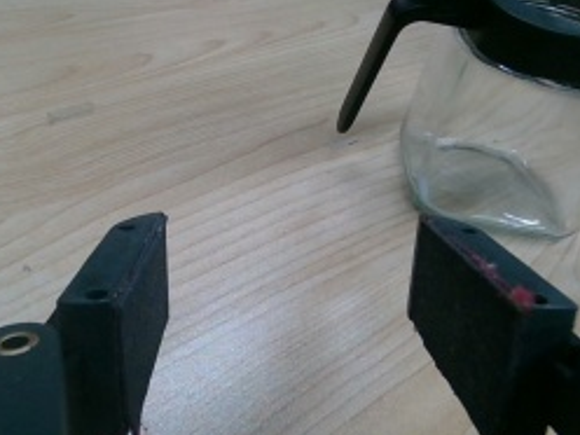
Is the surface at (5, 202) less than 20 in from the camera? yes
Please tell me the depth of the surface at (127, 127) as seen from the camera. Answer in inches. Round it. 9
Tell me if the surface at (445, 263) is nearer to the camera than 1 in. no
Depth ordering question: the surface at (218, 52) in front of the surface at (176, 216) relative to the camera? no
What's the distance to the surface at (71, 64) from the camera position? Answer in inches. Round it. 10
